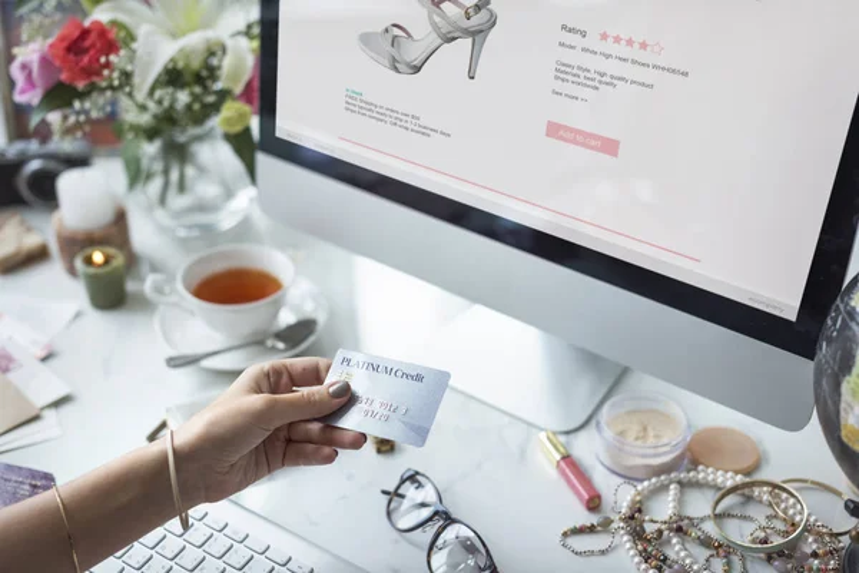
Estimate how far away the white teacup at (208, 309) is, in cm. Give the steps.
Opposite edges: (144, 284), (292, 284)
True size: about 15.6 cm
Apparent size = 292 - 144 = 148 px
Focal length: about 890 px
Distance from the camera = focal length * true size / apparent size = 890 * 15.6 / 148 = 93.8 cm
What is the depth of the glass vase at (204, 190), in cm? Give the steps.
Opposite edges: (132, 192), (256, 192)
True size: about 15.8 cm
Apparent size = 256 - 132 = 124 px
Distance from the camera = focal length * true size / apparent size = 890 * 15.8 / 124 = 113.4 cm
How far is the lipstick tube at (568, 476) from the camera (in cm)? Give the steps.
Opposite edges: (540, 432), (599, 509)
True size: about 8.7 cm
Apparent size = sqrt((599 - 540)^2 + (509 - 432)^2) = 97 px
Distance from the camera = focal length * true size / apparent size = 890 * 8.7 / 97 = 79.8 cm
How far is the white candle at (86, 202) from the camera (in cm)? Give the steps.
Opposite edges: (86, 167), (86, 230)
True size: about 7.3 cm
Apparent size = 230 - 167 = 63 px
Distance from the camera = focal length * true size / apparent size = 890 * 7.3 / 63 = 103.1 cm
